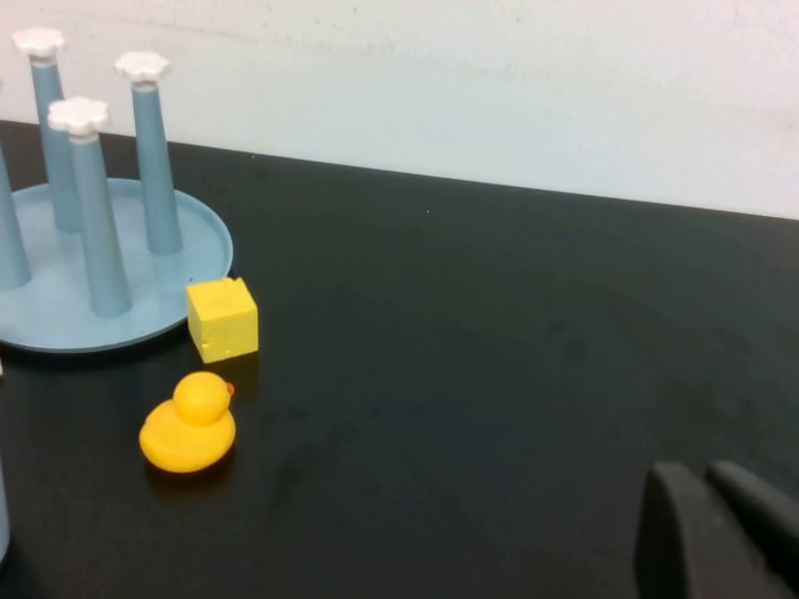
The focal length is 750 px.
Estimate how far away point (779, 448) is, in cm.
39.2
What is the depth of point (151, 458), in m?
0.33
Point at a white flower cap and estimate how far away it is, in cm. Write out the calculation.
Location: (79, 115)
Edges: (48, 111), (109, 121)
Apparent size = √((109 − 48)² + (121 − 111)²) = 62 px
True size ≈ 2.7 cm
Distance from the camera = focal length × true size ÷ apparent size = 750 × 2.7 ÷ 62 = 32.7 cm
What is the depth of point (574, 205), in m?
0.55
